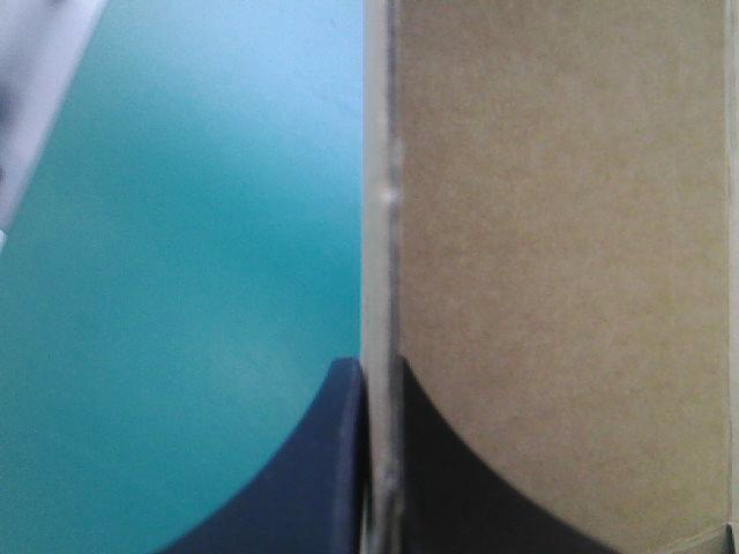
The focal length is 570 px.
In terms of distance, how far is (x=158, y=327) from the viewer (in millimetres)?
386

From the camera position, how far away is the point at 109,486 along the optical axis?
1.286ft

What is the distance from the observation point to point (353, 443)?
8.4cm

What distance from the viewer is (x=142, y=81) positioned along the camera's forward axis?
0.410m

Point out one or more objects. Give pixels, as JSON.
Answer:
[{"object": "brown board", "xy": [554, 231]}]

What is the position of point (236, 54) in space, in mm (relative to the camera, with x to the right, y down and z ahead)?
(-85, -128, 379)

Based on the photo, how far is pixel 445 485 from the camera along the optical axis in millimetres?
72

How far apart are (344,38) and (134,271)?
213mm

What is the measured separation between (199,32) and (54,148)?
0.495 feet

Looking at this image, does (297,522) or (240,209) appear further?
(240,209)

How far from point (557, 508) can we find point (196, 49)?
350 millimetres

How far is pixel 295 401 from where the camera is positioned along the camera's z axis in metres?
0.338

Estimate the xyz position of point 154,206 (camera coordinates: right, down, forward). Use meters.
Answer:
(-0.146, -0.030, 0.397)

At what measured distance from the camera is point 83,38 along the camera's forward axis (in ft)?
1.436

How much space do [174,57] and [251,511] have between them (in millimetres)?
390

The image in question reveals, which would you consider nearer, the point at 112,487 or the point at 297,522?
the point at 297,522

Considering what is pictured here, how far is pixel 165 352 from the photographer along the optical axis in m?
0.382
